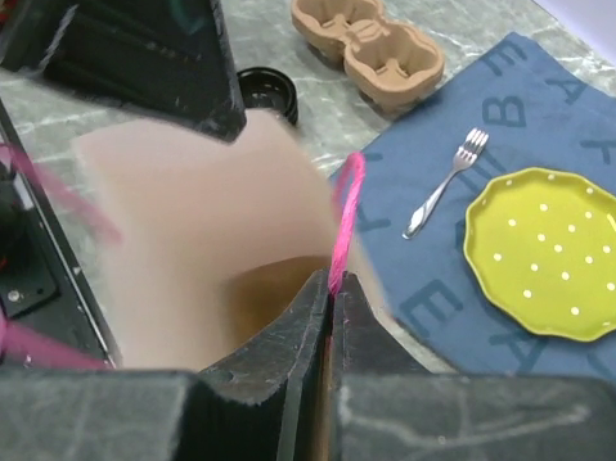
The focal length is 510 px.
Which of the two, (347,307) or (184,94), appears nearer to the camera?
(347,307)

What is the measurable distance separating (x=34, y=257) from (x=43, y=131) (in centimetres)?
17.6

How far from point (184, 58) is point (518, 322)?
1.403 feet

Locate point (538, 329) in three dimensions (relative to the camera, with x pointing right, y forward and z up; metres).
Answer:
(0.220, 0.466, -0.095)

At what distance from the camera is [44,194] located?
1.922ft

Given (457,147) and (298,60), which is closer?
(457,147)

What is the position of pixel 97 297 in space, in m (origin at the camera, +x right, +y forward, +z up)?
(-0.210, 0.525, -0.067)

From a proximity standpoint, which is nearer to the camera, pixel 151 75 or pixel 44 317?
pixel 151 75

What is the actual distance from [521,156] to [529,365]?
9.76 inches

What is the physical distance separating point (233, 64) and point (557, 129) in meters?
0.533

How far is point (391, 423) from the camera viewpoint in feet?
0.102

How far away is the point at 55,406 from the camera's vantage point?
34 mm

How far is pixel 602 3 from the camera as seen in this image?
0.630 m

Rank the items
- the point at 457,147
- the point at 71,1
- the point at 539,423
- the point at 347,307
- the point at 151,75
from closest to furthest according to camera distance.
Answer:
the point at 539,423 < the point at 347,307 < the point at 71,1 < the point at 151,75 < the point at 457,147

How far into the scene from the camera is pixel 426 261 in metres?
0.522

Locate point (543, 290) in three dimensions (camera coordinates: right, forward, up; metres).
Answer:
(0.238, 0.493, -0.061)

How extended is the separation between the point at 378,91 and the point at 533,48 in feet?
0.854

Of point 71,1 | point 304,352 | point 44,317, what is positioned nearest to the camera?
point 304,352

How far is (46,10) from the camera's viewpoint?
13.8 centimetres

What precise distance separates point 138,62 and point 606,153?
582 mm

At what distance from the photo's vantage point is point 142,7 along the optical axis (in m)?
0.155

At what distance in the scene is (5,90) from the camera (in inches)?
26.14

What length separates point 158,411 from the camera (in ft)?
0.108
